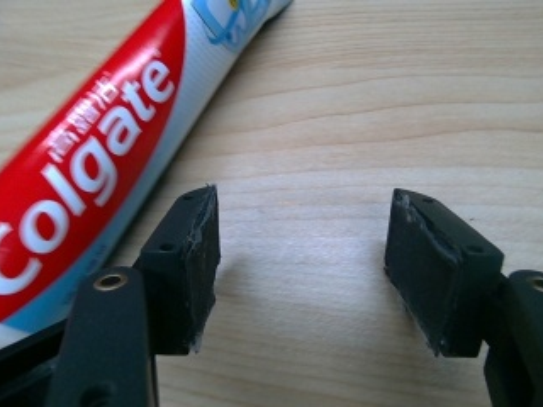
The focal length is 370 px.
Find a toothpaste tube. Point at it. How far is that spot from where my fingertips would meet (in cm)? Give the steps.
Where the fingertips would meet: at (303, 224), depth ≈ 11.2 cm
Toothpaste tube: at (4, 263), depth ≈ 8.0 cm
Ahead = object depth − fingertip depth = 8.0 − 11.2 = -3.2 cm
Right of the fingertips ≈ -6.8 cm
Down from the fingertips ≈ 0.7 cm
Total distance = √(ahead² + right² + down²) = √((-3.2)² + (-6.8)² + 0.7²) = 7.5 cm
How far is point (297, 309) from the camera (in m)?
0.105
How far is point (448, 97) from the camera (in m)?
0.138
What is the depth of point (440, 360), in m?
0.096
